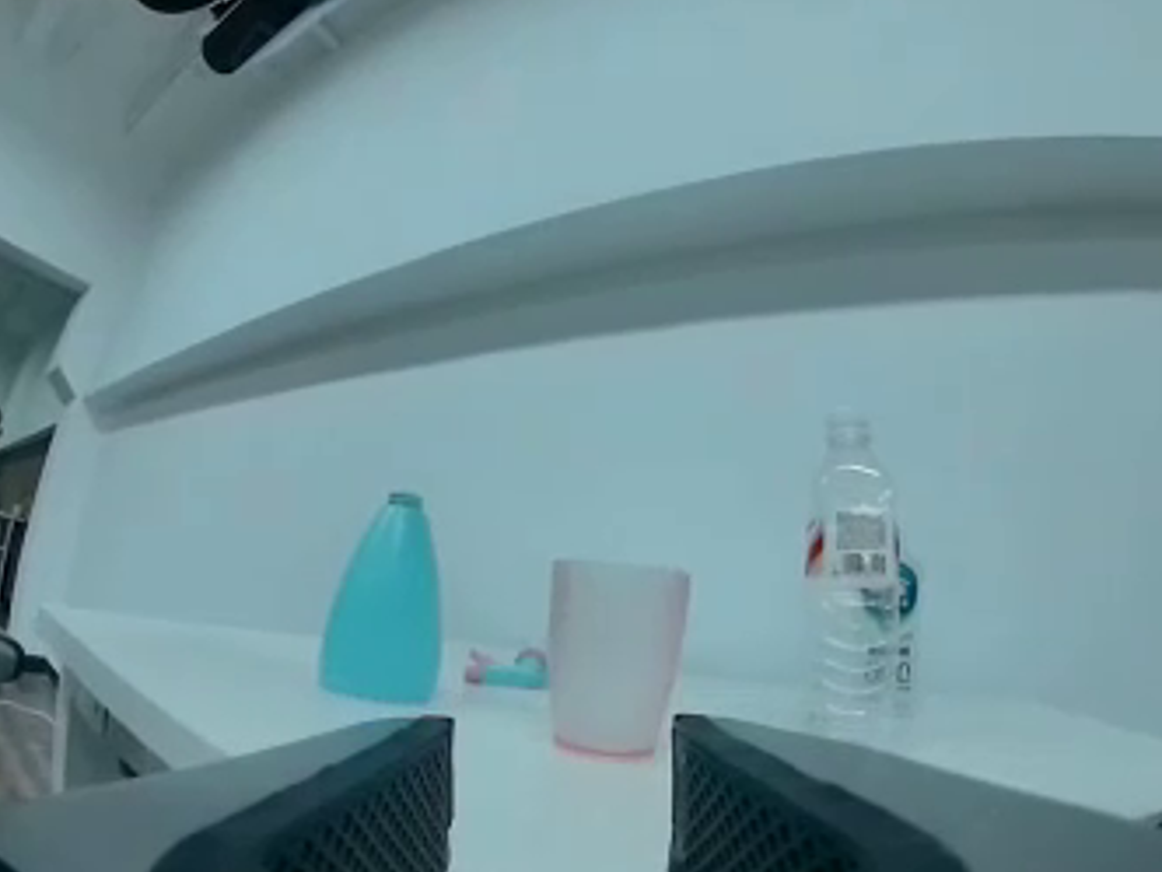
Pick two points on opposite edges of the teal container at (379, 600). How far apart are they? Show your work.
True span ≈ 6.9 cm
Edge pixels: (334, 598), (439, 598)
Span in pixels = 439 - 334 = 105 px
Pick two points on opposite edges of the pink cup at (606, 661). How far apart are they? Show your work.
True span ≈ 6.8 cm
Edge pixels: (551, 661), (680, 661)
Span in pixels = 680 - 551 = 129 px
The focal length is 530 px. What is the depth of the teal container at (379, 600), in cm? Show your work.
Distance = focal length · true span / span in pixels = 530 · 6.9 / 105 = 34.8 cm
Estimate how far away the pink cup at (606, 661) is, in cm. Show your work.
Distance = focal length · true span / span in pixels = 530 · 6.8 / 129 = 27.9 cm
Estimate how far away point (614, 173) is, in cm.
85.3
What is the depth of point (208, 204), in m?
2.093
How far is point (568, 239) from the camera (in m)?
0.942
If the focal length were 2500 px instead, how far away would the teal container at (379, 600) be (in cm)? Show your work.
Distance = focal length · true span / span in pixels = 2500 · 6.9 / 105 = 164.3 cm
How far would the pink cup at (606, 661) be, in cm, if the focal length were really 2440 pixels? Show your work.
Distance = focal length · true span / span in pixels = 2440 · 6.8 / 129 = 128.6 cm
